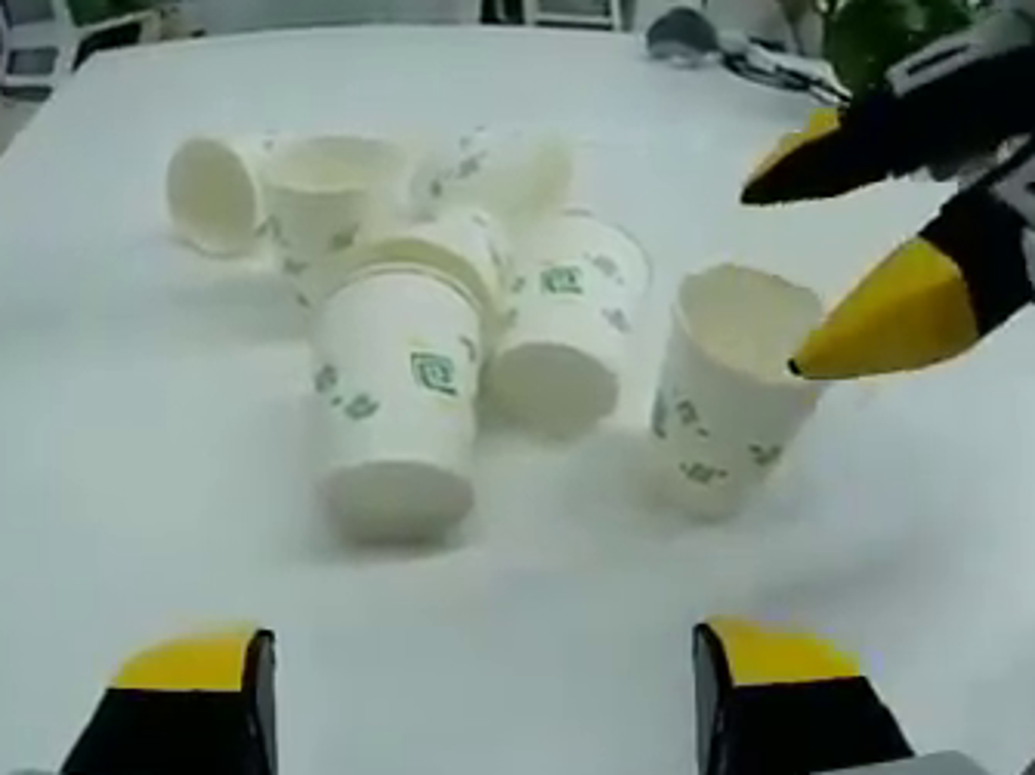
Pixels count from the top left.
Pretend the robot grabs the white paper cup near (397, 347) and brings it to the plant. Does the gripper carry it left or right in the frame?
Right

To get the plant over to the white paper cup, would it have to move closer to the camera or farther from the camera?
Closer

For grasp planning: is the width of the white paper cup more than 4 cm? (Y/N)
Y

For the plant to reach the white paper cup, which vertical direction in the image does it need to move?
Down

